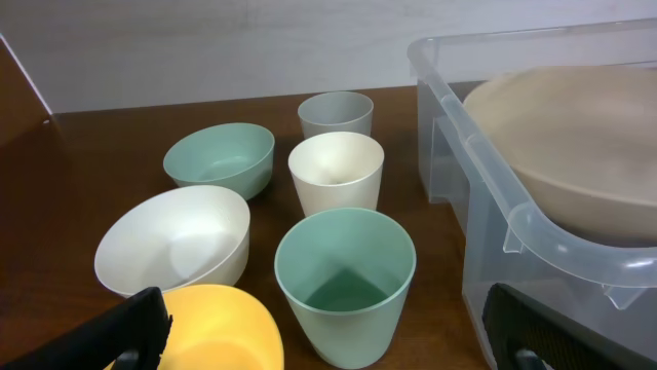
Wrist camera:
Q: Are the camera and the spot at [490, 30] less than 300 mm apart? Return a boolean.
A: False
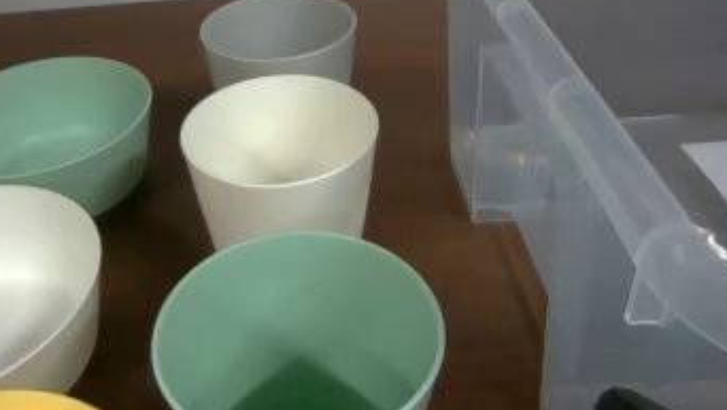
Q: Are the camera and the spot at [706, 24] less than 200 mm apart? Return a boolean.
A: False
